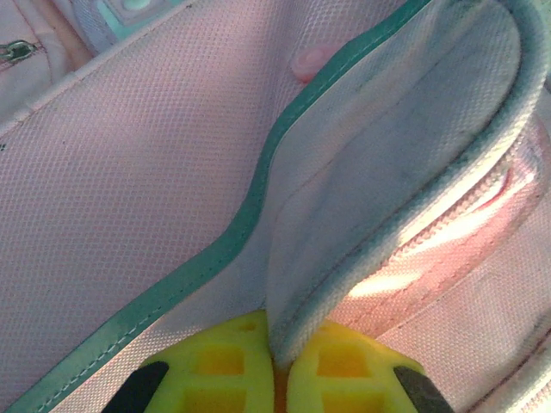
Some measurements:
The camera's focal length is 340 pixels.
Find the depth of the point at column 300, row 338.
About 67 mm.
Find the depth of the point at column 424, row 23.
About 82 mm.
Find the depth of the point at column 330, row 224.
About 75 mm.
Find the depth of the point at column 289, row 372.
About 62 mm.
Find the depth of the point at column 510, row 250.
About 104 mm.
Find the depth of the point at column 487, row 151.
About 61 mm.
